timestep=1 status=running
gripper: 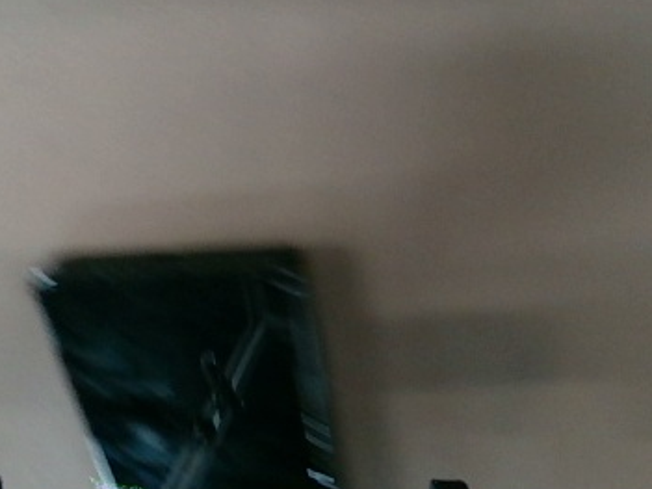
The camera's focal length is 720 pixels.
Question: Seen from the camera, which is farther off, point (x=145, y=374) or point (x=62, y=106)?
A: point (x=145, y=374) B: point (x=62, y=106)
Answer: A

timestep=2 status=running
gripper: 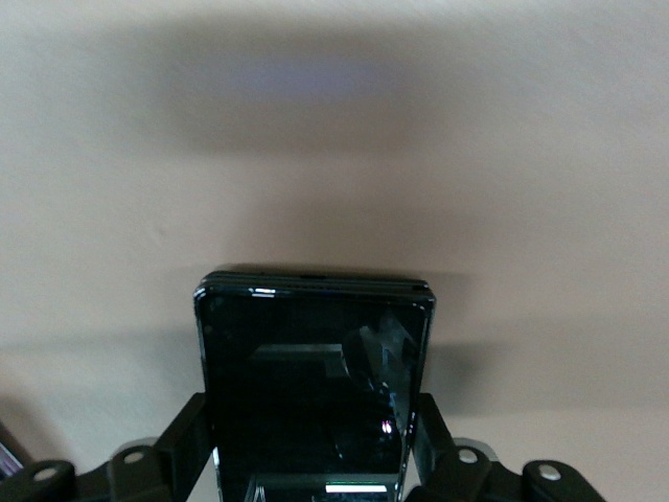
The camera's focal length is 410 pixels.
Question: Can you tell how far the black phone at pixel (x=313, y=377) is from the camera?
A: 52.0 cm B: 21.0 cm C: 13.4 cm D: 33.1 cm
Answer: C

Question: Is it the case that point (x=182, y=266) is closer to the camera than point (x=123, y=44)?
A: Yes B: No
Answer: B

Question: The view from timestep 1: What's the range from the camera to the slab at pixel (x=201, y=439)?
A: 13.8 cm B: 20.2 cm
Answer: B

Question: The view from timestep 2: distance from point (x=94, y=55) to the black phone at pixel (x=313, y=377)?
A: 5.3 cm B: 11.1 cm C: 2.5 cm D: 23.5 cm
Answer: B

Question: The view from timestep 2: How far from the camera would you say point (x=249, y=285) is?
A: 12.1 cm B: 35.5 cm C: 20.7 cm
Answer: A

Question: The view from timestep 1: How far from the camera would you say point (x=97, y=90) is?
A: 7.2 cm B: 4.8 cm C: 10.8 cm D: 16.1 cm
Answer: D

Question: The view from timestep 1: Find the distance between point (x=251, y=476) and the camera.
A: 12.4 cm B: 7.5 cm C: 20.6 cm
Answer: C

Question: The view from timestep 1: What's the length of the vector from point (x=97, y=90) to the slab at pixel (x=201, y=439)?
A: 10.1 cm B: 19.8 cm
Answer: A

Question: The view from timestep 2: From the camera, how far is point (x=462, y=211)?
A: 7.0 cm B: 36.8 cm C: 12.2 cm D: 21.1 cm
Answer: C

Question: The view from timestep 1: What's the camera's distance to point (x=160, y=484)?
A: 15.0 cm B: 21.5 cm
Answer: B

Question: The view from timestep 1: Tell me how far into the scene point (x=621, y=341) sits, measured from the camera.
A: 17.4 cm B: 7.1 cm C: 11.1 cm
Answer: A

